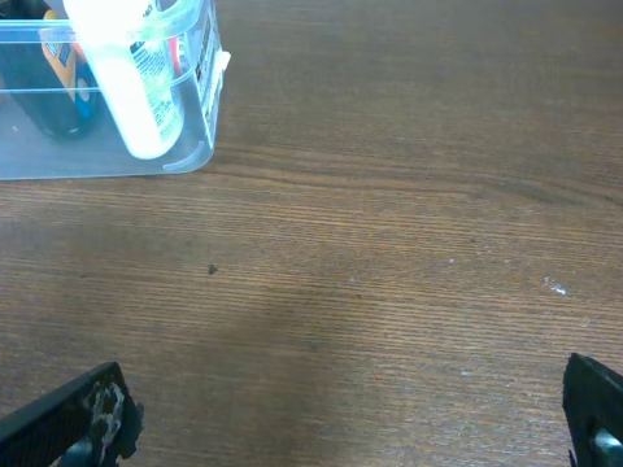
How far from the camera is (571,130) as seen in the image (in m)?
0.282

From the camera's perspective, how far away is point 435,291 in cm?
21.4

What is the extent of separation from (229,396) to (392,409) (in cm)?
7.2

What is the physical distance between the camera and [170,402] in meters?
0.185

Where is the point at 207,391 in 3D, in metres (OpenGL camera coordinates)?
(-0.046, -0.070, -0.188)

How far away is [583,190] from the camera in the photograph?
0.829 ft

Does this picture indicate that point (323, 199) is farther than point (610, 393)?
Yes

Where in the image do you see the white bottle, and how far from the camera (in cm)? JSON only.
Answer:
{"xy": [130, 79], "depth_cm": 19.6}

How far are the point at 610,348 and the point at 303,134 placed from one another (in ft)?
0.688

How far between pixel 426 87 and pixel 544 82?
0.093m

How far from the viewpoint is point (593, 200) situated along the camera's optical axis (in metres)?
0.248

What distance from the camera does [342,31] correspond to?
1.138 ft

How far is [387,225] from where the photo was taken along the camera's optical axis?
0.238 metres

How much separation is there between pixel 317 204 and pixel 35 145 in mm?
157

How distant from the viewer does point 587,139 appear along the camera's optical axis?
0.277m

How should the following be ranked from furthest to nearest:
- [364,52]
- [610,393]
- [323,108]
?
[364,52] → [323,108] → [610,393]

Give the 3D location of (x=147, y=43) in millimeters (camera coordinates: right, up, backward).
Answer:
(-71, 82, -183)

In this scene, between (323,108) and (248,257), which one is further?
(323,108)
